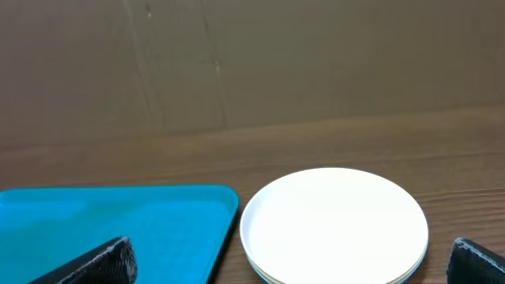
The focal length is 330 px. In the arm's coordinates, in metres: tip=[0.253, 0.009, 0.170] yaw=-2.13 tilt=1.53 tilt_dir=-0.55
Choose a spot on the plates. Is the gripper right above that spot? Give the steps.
Plates: pixel (333, 232)
Going straight down, the gripper lands: below the image
Error right in the image: about 0.023 m
Error up in the image: about 0.189 m
Image right, in the arm's axes = (cos(yaw), sin(yaw)) = (cos(-2.13), sin(-2.13)) = (-0.531, -0.848)
Image up, in the arm's axes = (-sin(yaw), cos(yaw)) = (0.848, -0.531)
Move = error right * image right + error up * image up = 0.023 * (-0.531, -0.848) + 0.189 * (0.848, -0.531) = (0.148, -0.120) m
Goal = tip + move = (0.253, 0.009) + (0.148, -0.120) = (0.401, -0.111) m
Length of the move = sqrt(0.148^2 + (-0.120)^2) = 0.191 m
Lined up (within 0.02 m)? 0.191 >= 0.02, so no
